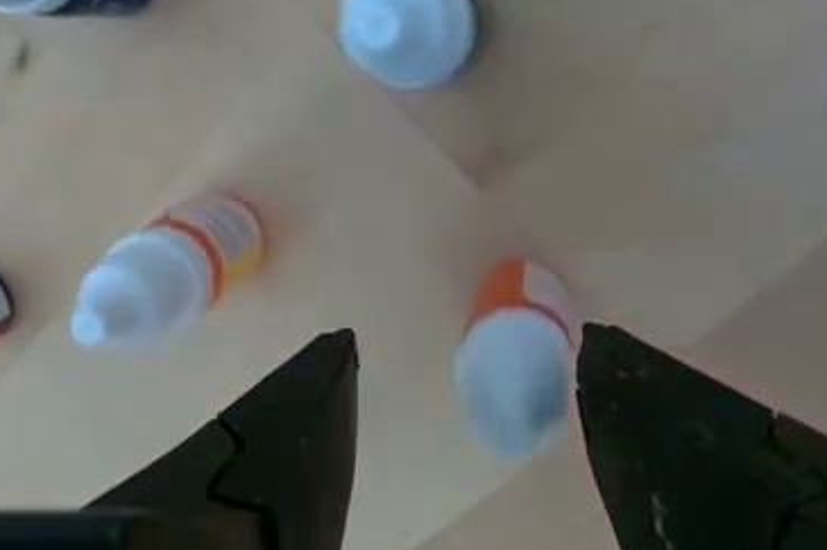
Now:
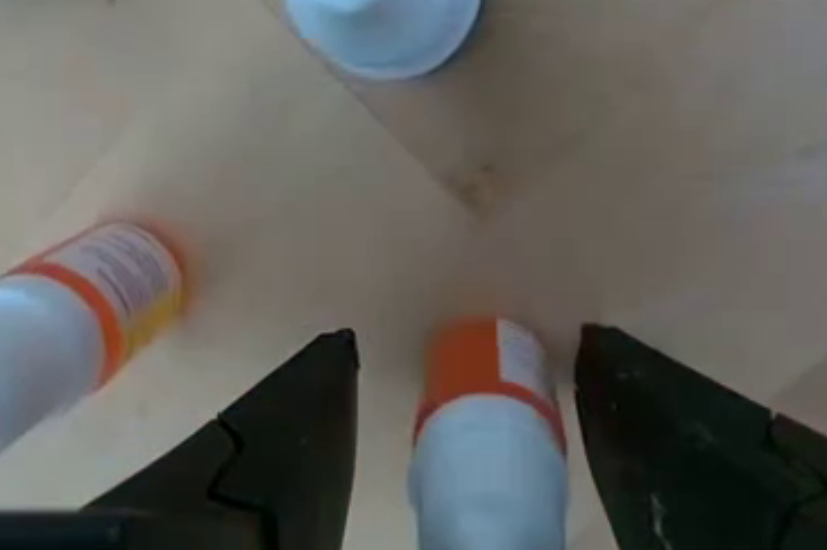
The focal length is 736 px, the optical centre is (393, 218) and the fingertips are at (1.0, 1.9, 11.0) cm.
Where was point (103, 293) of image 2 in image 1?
[213, 242]
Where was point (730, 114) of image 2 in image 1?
[675, 110]
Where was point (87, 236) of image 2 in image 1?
[198, 202]
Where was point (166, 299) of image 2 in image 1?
[253, 251]
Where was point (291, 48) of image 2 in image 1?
[344, 67]
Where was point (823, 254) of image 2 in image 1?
[751, 212]
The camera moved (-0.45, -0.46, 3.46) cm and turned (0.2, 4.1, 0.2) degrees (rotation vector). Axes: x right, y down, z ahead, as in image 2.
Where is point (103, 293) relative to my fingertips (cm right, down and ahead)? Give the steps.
Match in image 1: (213, 242)
Lens distortion: small
Without the rotation = (213, 242) rotated by (-0.2, -4.1, -0.2) degrees = (156, 246)
Parallax in x = 156 − 103 = 53 px
Pixels from centre = 156 − 393 = -237 px
Depth = (focal length × move right − pixels from centre × move ahead) ÷ parallax = (736 × (-0.45) − (-237) × 3.46) ÷ 53 = (-331.2 − (-820.02)) ÷ 53 = 488.82 ÷ 53 = 9.2 cm
Right of the camera = (x − centre x) × depth ÷ focal length = (103 − 393) × 9.2 ÷ 736 = -3.6 cm
Down from the camera = (y − centre y) × depth ÷ focal length = (293 − 218) × 9.2 ÷ 736 = 0.9 cm
Offset = (right, down, depth) − fingertips = (-3.6, 0.9, 9.2) − (1.0, 1.9, 11.0) = (-4.6, -1.0, -1.8) cm
Would closing now pinch that exact spot? maybe
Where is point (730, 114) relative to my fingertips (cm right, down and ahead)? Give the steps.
Match in image 1: (675, 110)
Lens distortion: small
Without the rotation = (675, 110) rotated by (-0.2, -4.1, -0.2) degrees = (616, 114)
Parallax in x = 616 − 730 = -114 px
Pixels from centre = 616 − 393 = 223 px
Depth = (focal length × move right − pixels from centre × move ahead) ÷ parallax = (736 × (-0.45) − 223 × 3.46) ÷ (-114) = (-331.2 − 771.58) ÷ (-114) = -1102.78 ÷ (-114) = 9.7 cm
Right of the camera = (x − centre x) × depth ÷ focal length = (730 − 393) × 9.7 ÷ 736 = 4.4 cm
Down from the camera = (y − centre y) × depth ÷ focal length = (114 − 218) × 9.7 ÷ 736 = -1.4 cm
Offset = (right, down, depth) − fingertips = (4.4, -1.4, 9.7) − (1.0, 1.9, 11.0) = (3.4, -3.3, -1.3) cm
Would closing now pinch that exact spot? no
